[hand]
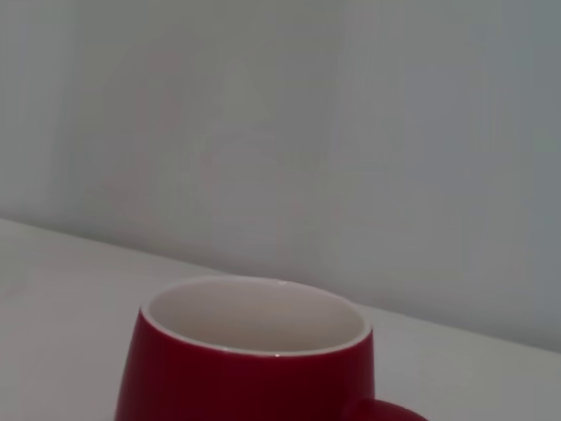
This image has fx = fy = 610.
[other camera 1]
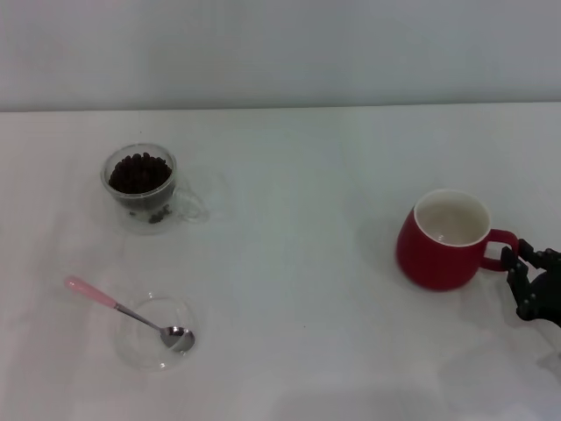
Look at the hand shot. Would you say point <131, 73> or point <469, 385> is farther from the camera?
point <131, 73>
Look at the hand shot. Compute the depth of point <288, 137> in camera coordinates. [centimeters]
51.8 centimetres
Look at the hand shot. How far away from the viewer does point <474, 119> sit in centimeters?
46.6 centimetres
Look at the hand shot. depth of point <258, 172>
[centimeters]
53.5 centimetres
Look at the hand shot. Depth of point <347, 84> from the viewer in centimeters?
49.1 centimetres
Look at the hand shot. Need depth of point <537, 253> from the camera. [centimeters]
47.4 centimetres
